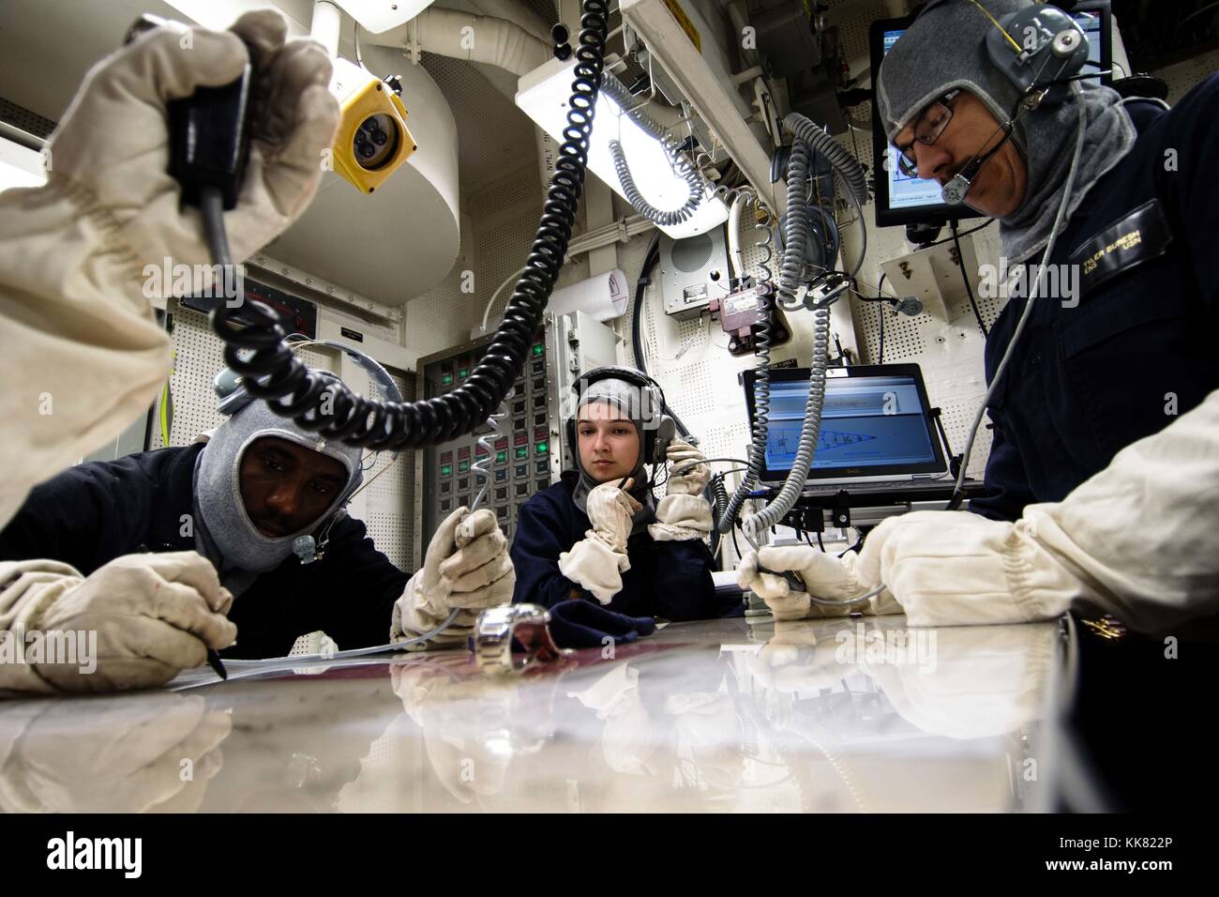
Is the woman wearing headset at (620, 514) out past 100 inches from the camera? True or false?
False

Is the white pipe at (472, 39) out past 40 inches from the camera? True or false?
True

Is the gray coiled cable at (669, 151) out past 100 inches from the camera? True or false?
False

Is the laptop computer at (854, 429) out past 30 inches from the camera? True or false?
True

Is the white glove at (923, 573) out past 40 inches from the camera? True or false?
False

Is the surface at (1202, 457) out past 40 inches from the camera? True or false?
False

